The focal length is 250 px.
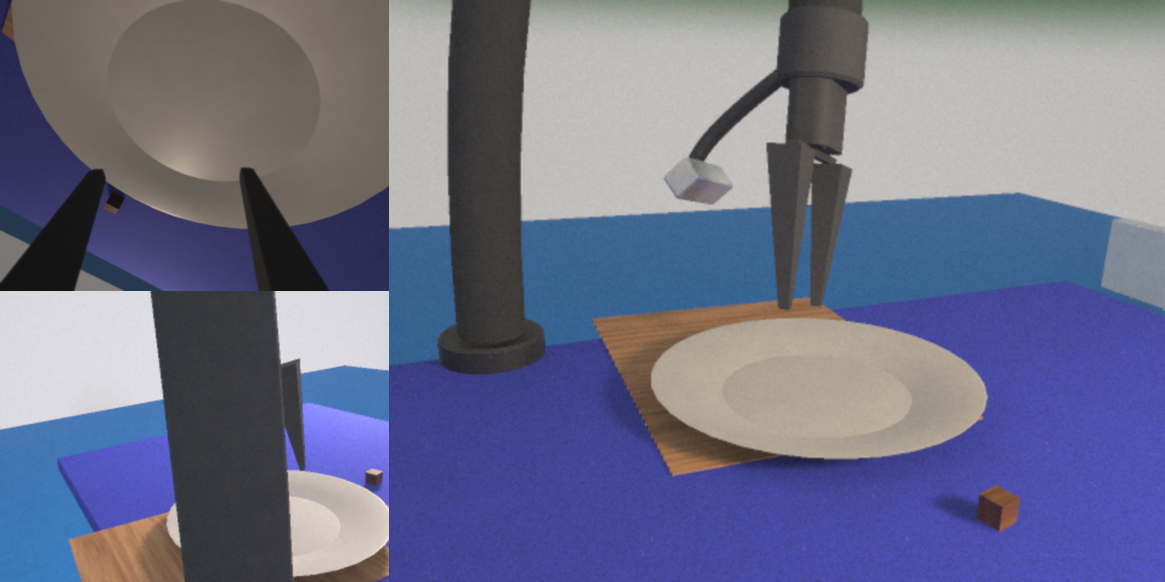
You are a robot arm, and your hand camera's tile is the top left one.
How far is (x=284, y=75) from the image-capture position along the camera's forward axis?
151 mm

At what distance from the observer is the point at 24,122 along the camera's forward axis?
0.258 m

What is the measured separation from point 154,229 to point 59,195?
143 millimetres

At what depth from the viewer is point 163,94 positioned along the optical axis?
0.183m

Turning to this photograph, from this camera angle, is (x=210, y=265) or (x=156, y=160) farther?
(x=210, y=265)

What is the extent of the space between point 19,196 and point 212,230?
314 mm

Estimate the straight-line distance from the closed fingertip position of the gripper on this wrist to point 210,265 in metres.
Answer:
0.333

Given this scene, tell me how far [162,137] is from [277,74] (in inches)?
4.18

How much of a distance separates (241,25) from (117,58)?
0.282 ft

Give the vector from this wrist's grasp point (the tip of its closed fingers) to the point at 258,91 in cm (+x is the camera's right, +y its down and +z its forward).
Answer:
(5.2, -4.9, 3.6)

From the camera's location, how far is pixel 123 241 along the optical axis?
1.384 feet

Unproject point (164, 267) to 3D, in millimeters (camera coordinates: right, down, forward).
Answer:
(-55, 227, 465)

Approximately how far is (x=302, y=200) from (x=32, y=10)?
233mm

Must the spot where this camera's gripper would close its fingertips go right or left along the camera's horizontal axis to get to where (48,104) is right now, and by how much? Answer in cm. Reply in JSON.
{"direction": "left", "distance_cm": 10.5}

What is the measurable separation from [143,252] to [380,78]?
0.423 metres

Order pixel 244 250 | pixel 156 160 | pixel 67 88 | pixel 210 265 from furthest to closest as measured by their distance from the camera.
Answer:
pixel 210 265 → pixel 244 250 → pixel 156 160 → pixel 67 88

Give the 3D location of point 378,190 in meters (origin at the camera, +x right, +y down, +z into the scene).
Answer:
(0.129, 0.032, 0.175)

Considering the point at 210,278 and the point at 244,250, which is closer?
the point at 244,250

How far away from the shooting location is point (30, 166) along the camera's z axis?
0.321 m

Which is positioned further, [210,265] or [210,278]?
[210,278]

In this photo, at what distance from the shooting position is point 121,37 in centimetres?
16.0

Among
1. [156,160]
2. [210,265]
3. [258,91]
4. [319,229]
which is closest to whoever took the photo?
[258,91]

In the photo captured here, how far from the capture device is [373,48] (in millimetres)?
122

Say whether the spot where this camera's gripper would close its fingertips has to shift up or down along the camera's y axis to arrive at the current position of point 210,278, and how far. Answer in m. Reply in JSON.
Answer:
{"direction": "down", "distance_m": 0.223}

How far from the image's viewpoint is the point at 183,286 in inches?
20.36

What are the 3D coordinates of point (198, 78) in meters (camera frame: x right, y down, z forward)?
(0.003, -0.045, 0.166)

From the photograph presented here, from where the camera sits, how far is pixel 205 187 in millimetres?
245
